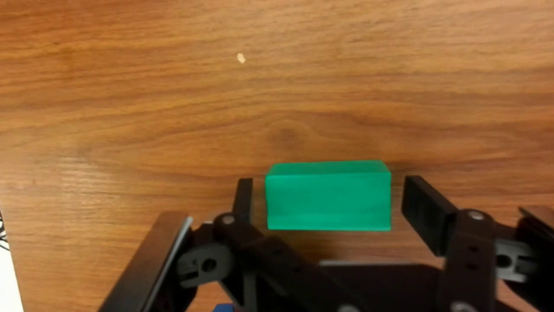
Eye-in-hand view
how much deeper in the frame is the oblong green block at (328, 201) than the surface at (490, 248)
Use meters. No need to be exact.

0.06 meters

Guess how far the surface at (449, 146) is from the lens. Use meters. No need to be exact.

0.17 meters

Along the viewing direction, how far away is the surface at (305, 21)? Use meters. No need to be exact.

0.17 meters

